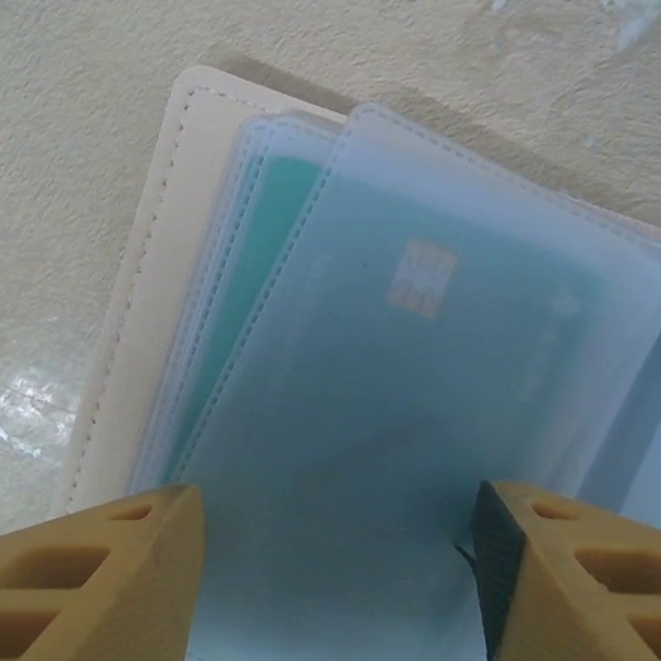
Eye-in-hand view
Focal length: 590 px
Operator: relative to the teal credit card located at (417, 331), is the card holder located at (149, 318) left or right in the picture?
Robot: left
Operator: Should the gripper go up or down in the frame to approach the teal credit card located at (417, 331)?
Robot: up
